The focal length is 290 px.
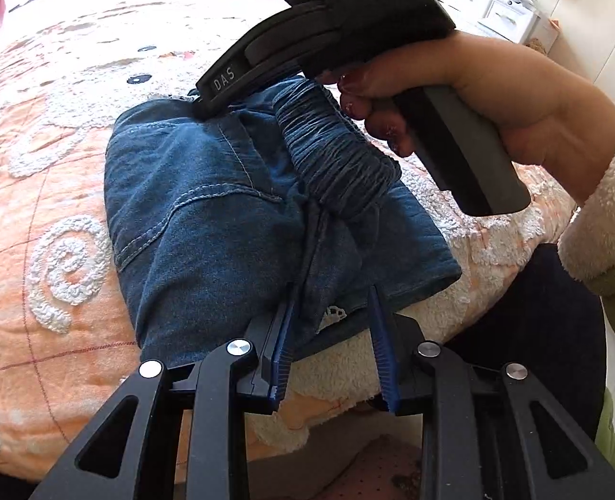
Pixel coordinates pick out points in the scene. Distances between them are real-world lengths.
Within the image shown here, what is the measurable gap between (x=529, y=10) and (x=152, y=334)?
1.520 meters

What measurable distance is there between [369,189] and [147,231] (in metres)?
0.101

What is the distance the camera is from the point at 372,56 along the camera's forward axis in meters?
0.092

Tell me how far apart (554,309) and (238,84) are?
11.75 inches

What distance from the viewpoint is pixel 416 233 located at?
0.167 m

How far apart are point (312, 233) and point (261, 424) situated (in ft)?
0.345

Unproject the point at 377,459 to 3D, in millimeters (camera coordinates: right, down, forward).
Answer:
(93, 309, 342)

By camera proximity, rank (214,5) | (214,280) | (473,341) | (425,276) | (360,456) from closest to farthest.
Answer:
(214,280) < (425,276) < (473,341) < (360,456) < (214,5)

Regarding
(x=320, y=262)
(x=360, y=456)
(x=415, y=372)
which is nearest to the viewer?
(x=415, y=372)

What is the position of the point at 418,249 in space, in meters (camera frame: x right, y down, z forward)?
(0.064, 0.000, 0.162)

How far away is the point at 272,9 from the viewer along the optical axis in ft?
1.622

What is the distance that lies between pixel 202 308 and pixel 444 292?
0.158 m

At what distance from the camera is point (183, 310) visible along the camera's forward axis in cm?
10.1

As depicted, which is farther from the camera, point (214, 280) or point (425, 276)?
point (425, 276)

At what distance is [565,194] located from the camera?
32.3cm

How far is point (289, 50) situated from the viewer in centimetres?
8.9

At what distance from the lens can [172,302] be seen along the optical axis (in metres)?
0.102

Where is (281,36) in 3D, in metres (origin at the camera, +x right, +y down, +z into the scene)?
(-0.011, -0.076, 0.086)

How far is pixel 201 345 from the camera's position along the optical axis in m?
0.100

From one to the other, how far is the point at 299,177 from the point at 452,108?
7.6 cm

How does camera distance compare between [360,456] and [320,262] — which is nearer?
[320,262]

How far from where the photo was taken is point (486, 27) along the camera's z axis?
0.873 meters

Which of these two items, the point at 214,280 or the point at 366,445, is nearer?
the point at 214,280
